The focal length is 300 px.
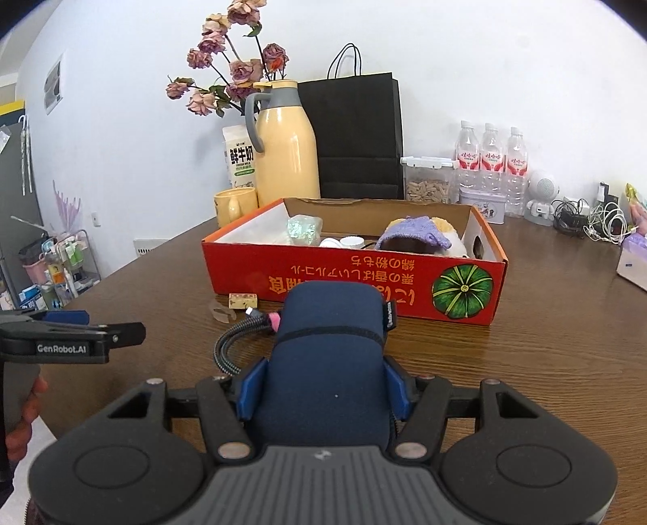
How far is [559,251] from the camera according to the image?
0.43 meters

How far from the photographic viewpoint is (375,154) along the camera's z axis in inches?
24.53

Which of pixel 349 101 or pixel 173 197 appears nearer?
pixel 349 101

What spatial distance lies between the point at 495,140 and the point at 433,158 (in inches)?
6.71

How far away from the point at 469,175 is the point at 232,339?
0.64m

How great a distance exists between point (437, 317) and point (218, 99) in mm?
728

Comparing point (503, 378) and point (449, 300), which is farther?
point (449, 300)

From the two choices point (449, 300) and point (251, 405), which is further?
point (449, 300)

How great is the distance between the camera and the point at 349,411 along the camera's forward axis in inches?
3.93

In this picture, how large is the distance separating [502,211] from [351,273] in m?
0.48

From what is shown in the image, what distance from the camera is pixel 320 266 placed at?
0.967 feet

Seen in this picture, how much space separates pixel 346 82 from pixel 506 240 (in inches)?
19.16

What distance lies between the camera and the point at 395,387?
0.322 feet

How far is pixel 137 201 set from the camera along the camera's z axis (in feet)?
3.71

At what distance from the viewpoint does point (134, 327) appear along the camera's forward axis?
0.20m

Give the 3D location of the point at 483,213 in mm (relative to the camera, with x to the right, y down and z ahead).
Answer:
(343, -170, 571)

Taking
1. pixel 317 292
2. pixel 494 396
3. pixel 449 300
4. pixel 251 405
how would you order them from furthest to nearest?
pixel 449 300
pixel 317 292
pixel 251 405
pixel 494 396

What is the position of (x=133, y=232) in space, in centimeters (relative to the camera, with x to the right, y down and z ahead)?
(-92.5, -28.8, 123.0)

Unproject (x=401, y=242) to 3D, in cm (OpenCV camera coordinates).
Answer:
(8.2, -5.2, 31.1)

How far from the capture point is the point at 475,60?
50.1 cm

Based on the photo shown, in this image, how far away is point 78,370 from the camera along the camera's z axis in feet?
0.79

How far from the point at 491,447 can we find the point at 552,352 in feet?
0.82

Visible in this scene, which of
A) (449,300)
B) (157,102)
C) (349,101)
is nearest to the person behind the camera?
(449,300)
